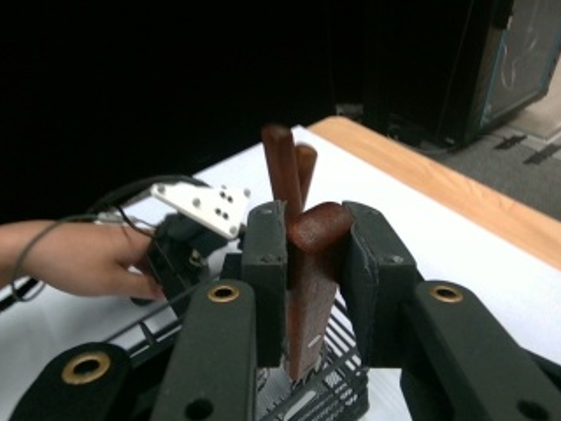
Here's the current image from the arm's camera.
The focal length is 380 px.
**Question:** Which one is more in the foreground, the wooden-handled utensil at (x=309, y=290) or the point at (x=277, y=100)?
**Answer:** The wooden-handled utensil at (x=309, y=290).

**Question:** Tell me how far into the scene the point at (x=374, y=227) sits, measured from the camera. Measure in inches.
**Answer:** 3.5 inches.

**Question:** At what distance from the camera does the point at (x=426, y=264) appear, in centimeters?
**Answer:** 38.9 centimeters.

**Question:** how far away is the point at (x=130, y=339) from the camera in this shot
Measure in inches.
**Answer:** 14.5 inches.

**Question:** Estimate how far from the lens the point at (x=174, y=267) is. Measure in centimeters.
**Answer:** 31.1 centimeters.

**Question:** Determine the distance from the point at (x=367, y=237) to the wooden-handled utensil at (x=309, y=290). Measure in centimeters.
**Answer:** 2.1 centimeters.

